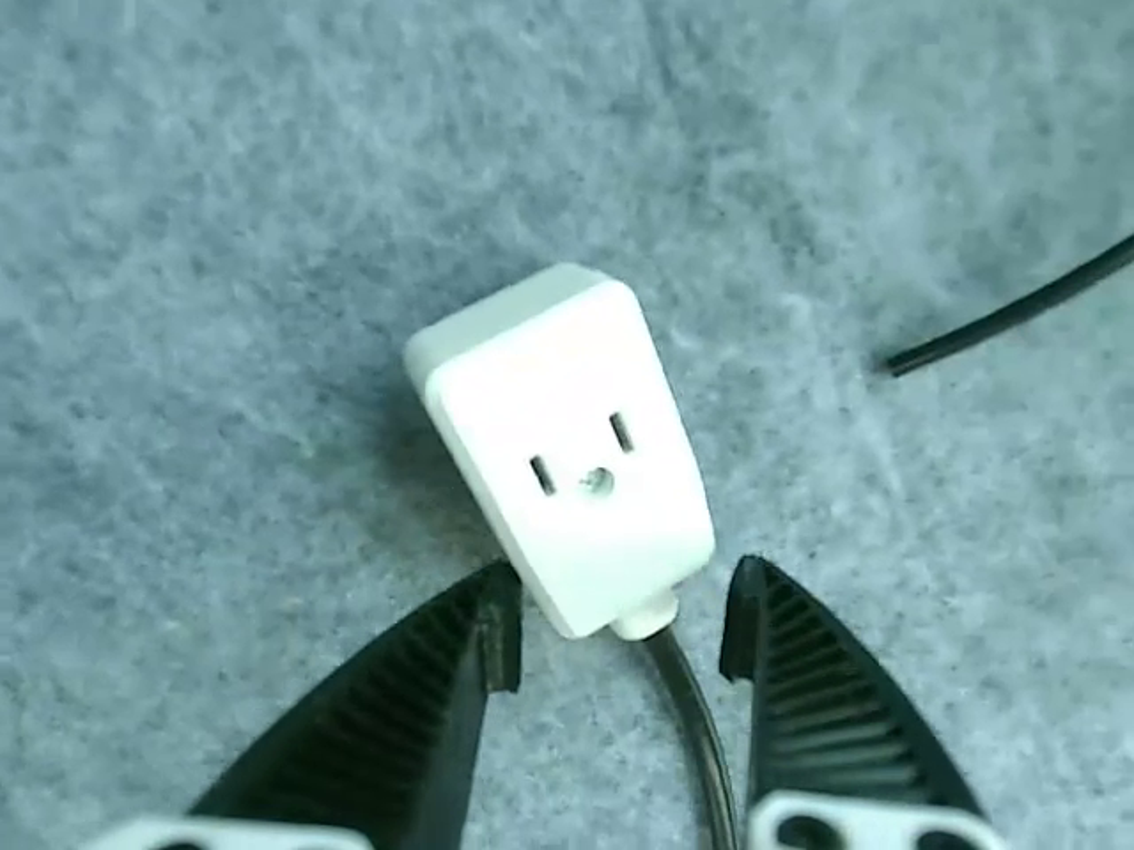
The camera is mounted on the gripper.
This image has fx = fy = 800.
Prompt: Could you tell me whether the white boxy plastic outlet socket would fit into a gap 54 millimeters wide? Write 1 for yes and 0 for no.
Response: 1

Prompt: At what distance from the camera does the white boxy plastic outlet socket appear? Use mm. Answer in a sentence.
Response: The white boxy plastic outlet socket lies at roughly 105 millimeters from the camera.

